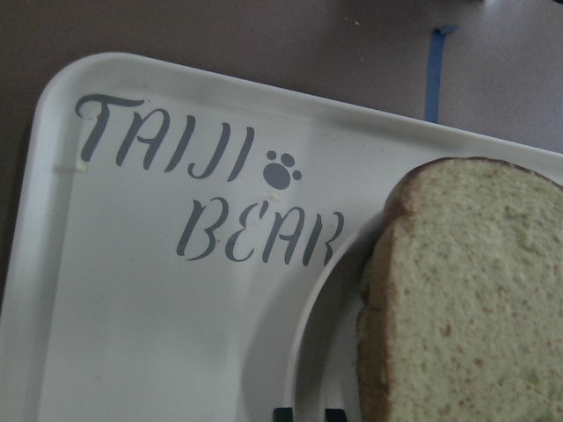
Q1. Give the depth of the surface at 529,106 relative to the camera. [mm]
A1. Approximately 276 mm.

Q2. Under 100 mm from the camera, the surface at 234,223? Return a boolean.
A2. false

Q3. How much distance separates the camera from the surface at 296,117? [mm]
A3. Looks like 214 mm.

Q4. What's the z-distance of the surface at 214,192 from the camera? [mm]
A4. Its depth is about 196 mm.

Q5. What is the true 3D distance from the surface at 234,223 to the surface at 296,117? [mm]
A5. 65 mm

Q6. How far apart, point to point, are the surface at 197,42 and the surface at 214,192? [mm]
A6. Straight line: 75 mm.

